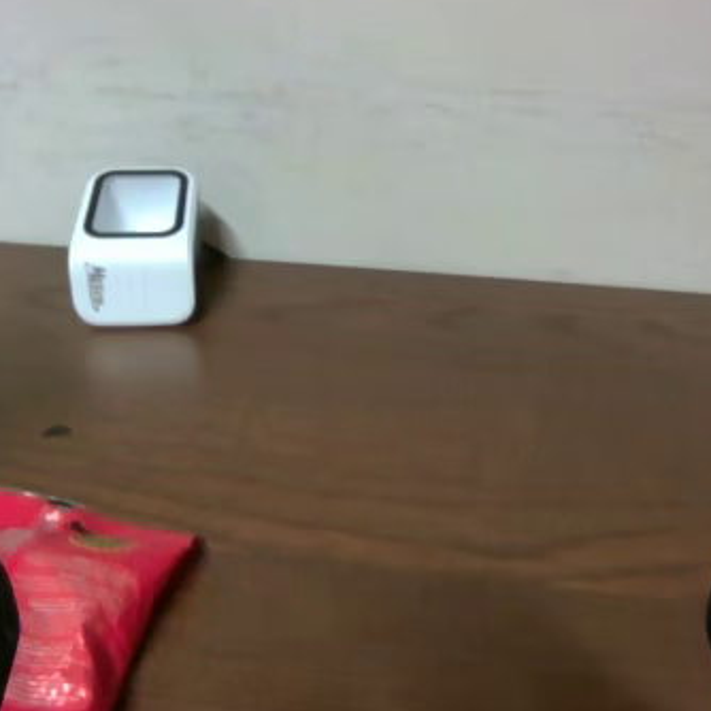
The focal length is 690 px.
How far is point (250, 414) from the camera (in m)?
0.417
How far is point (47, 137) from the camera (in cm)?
59.0
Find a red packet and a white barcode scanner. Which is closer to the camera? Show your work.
Red packet: at (90, 567), depth ≈ 26.8 cm
White barcode scanner: at (133, 247), depth ≈ 47.8 cm
Compare the depths: 26.8 < 47.8
Answer: red packet
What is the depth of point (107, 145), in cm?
58.7
